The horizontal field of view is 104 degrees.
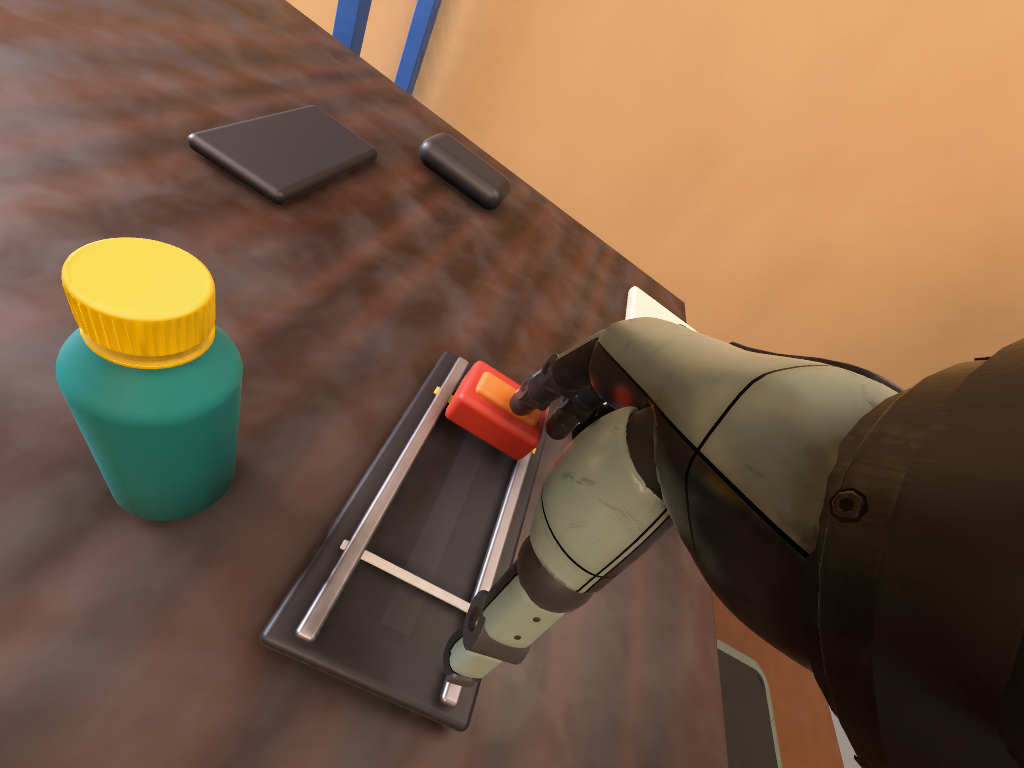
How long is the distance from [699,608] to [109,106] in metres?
0.514

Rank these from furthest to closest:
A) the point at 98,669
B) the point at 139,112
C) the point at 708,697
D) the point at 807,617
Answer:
the point at 139,112
the point at 708,697
the point at 98,669
the point at 807,617

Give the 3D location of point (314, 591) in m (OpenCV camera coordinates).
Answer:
(-0.079, 0.083, 0.160)

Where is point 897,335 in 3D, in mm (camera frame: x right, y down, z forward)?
(874, -110, 906)

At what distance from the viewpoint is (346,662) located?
15.2cm

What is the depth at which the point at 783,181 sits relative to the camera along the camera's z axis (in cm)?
77.7

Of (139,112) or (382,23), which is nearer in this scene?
(139,112)

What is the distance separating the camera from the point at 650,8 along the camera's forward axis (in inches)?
26.43

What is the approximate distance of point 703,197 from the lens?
32.69 inches

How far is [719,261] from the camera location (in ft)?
2.965

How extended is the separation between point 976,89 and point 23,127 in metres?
1.136

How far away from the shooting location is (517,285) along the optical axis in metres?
0.387

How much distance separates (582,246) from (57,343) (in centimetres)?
47.6

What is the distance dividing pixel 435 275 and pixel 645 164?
69.3 cm

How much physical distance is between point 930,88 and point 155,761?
111.8 cm

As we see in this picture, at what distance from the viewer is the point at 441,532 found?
0.199 meters

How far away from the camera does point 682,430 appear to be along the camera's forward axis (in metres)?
0.072

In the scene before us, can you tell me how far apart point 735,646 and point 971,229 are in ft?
4.120

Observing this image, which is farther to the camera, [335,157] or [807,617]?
[335,157]

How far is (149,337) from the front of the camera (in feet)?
0.298

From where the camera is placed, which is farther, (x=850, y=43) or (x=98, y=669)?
(x=850, y=43)

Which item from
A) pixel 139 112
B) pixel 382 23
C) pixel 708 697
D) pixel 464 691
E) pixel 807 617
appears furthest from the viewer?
pixel 382 23

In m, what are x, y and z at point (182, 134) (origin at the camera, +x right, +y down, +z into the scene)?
(-0.229, -0.173, 0.277)
